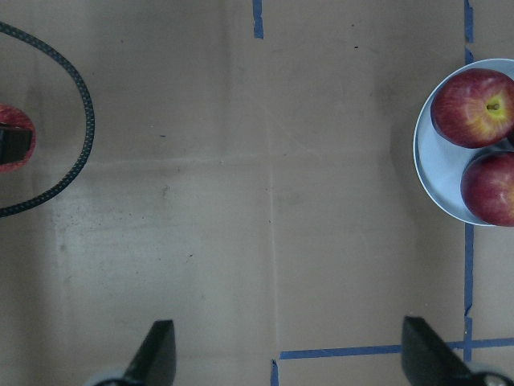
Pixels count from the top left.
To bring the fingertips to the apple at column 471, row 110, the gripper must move 19.0 centimeters to the right, 11.8 centimeters up and 20.2 centimeters forward.
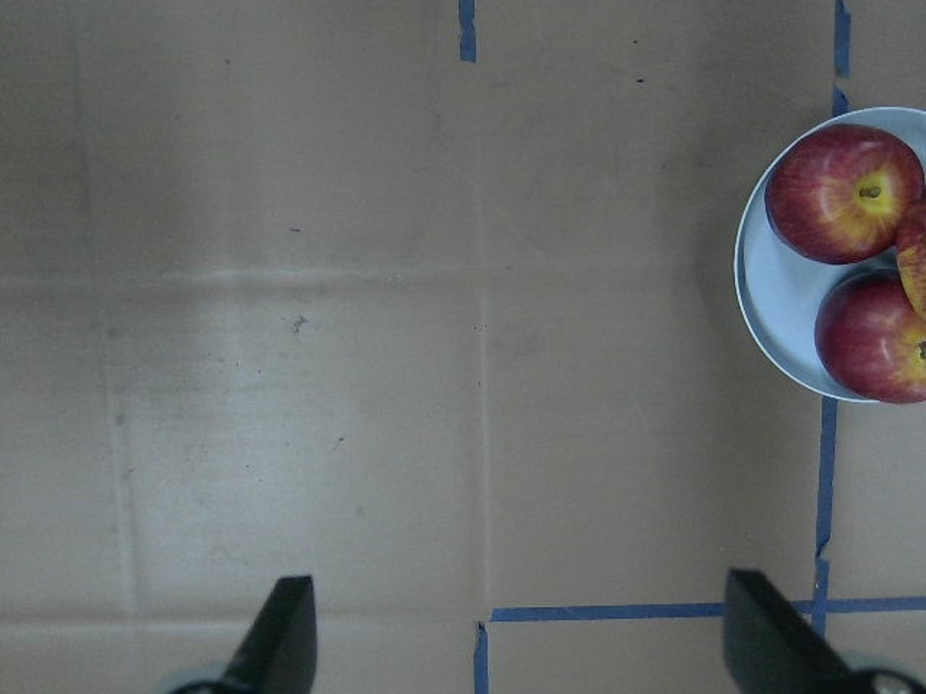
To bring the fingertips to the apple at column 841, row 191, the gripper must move 18.9 centimeters to the right, 12.3 centimeters up and 21.0 centimeters forward.
